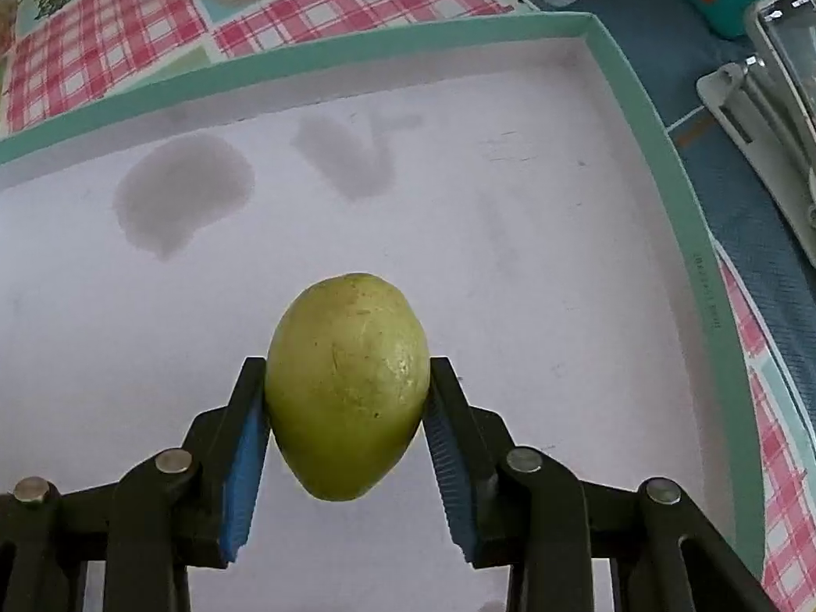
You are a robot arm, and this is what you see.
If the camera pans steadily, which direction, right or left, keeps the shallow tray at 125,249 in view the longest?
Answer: left
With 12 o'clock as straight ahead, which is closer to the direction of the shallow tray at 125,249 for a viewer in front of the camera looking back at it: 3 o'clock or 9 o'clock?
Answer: 3 o'clock
